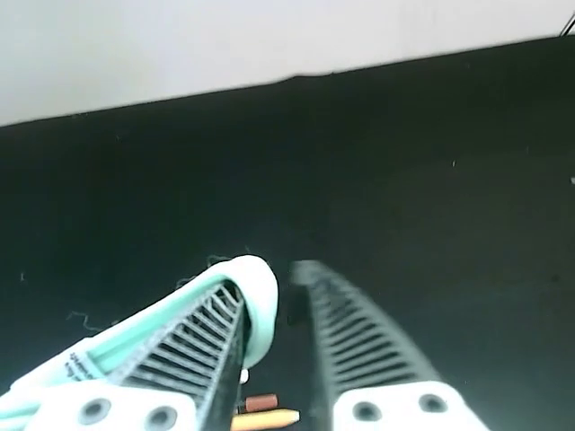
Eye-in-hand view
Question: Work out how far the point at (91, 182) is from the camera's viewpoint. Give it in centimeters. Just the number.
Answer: 47.2

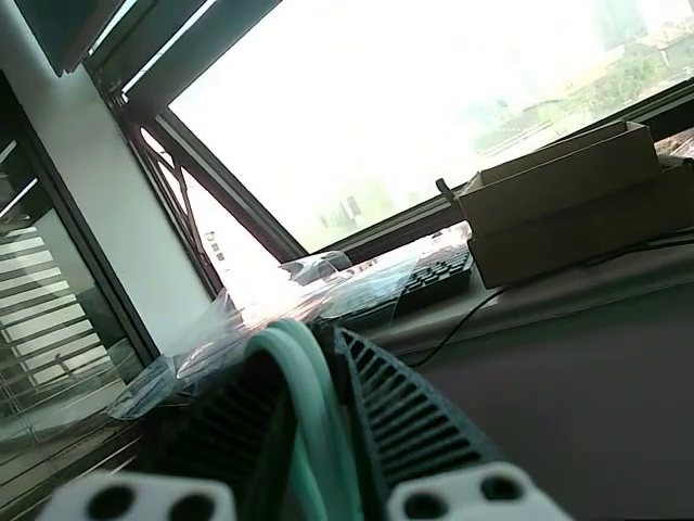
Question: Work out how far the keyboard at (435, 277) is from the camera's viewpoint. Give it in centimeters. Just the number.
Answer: 49.4

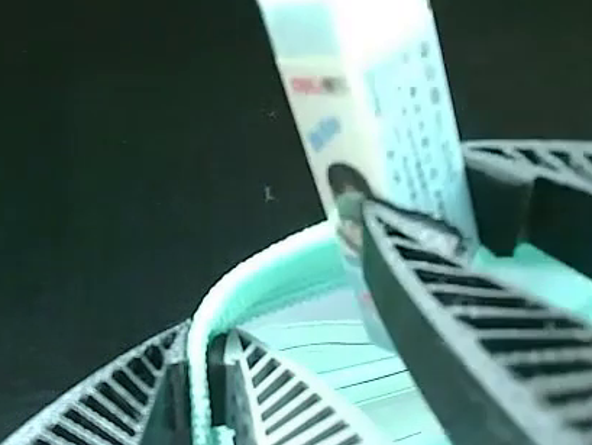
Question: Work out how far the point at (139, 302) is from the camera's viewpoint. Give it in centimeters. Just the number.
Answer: 28.4

